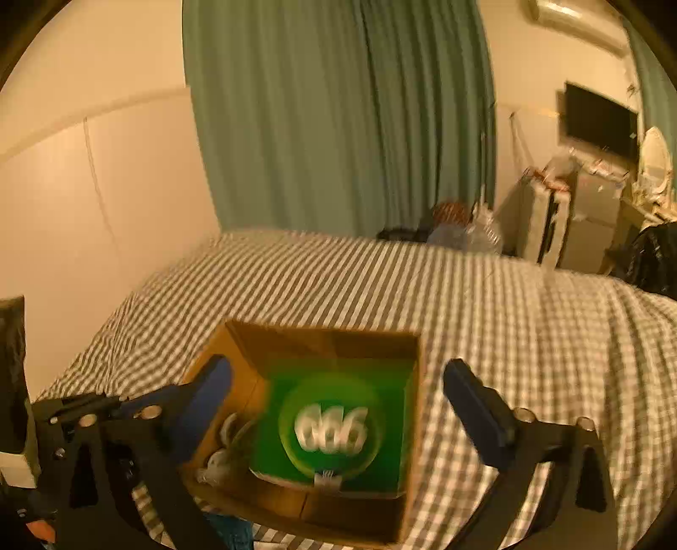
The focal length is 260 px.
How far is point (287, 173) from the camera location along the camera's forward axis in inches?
41.41

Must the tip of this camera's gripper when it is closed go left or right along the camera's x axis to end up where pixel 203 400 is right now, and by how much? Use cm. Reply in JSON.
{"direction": "left", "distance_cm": 4.9}

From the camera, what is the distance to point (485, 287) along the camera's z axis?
377 millimetres

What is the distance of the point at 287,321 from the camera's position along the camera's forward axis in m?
0.41

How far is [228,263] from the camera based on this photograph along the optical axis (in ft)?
1.75

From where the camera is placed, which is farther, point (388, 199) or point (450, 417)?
point (388, 199)

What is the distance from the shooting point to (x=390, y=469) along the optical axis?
0.16 metres

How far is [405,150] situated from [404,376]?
202.5cm

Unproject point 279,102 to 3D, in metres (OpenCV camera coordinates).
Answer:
(-0.253, -0.776, 0.903)

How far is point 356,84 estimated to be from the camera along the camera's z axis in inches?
55.01

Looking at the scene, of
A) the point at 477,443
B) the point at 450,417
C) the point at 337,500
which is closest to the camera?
the point at 477,443

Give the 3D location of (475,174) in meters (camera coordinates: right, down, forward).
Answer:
(1.046, -0.837, 1.678)

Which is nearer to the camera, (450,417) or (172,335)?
(450,417)

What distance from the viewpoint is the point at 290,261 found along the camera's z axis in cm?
53.5

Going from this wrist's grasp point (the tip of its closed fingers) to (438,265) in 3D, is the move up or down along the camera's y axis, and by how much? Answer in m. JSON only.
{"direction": "up", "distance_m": 0.068}

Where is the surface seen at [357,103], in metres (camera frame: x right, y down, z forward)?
(0.126, -1.208, 1.456)

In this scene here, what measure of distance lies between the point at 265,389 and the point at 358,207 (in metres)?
1.53

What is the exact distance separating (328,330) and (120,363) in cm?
38.7

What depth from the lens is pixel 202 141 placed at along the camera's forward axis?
0.64 metres

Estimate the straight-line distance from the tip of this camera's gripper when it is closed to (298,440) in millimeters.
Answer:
119

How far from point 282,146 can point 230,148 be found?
278 millimetres

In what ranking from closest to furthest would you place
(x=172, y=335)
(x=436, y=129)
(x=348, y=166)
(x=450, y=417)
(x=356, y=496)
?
(x=356, y=496) → (x=450, y=417) → (x=172, y=335) → (x=348, y=166) → (x=436, y=129)

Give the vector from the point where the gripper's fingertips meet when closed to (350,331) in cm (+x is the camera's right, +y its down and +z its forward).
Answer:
(1.1, 1.0, 12.5)

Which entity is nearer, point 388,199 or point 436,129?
point 436,129

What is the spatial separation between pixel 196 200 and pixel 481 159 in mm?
1908

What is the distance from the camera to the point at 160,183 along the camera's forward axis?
0.54 m

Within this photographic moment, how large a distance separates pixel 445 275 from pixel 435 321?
101mm
